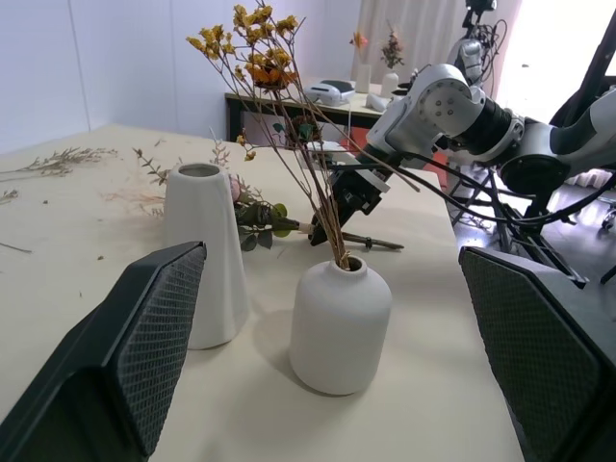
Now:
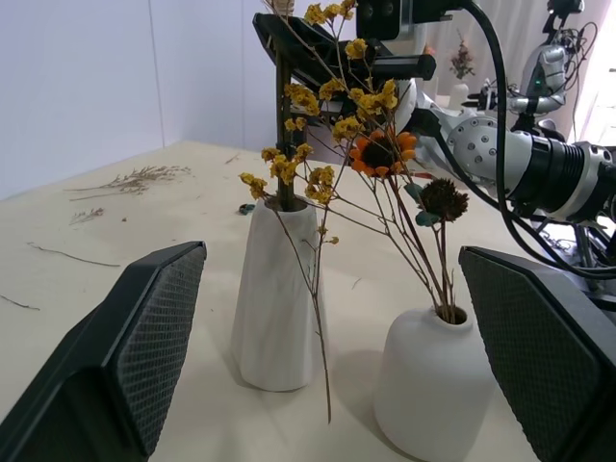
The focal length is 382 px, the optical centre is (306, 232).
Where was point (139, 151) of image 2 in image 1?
[60, 134]
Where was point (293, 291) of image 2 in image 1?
[210, 252]
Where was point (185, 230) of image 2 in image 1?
[111, 211]
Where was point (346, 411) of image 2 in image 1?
[266, 362]
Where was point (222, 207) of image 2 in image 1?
[151, 188]
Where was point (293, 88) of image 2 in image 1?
moved
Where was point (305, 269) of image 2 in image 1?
[220, 232]
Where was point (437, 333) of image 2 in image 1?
[338, 281]
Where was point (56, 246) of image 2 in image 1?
out of view
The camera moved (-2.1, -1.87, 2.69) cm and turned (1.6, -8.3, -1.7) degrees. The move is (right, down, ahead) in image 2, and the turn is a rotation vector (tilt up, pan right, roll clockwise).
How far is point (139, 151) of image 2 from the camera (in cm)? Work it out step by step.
Same point in image 1: (60, 134)
Lens distortion: small
Corrected for the turn = (60, 134) rotated by (-1.6, 8.3, 1.7) degrees = (136, 146)
Disparity in y = 146 - 151 = -5 px, too small to triangulate
Depth by eye ~ 79.3 cm
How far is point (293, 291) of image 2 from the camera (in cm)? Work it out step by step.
Same point in image 1: (210, 252)
Lens distortion: small
Corrected for the turn = (210, 252) rotated by (-1.6, 8.3, 1.7) degrees = (266, 260)
Disparity in y = 260 - 291 = -31 px
Pixels from centre = 260 - 232 = 28 px
Depth = (focal length * move down - pixels from centre * move ahead) / disparity = (382 * (-1.87) - 28 * 2.69) / (-31) = (-714.34 - 75.32) / (-31) = -789.66 / (-31) = 25.5 cm
